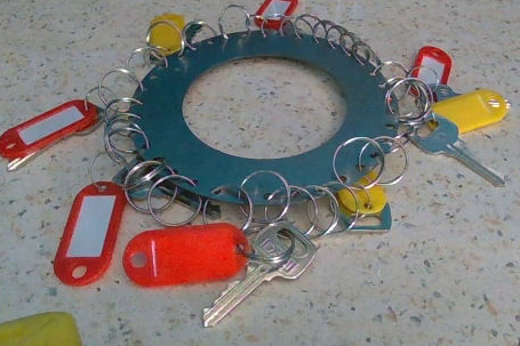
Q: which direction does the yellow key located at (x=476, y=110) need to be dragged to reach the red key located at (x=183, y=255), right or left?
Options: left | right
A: left
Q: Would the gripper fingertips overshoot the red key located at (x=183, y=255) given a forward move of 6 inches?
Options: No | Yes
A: Yes
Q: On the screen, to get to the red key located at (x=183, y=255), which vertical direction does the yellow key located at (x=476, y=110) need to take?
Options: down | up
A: down
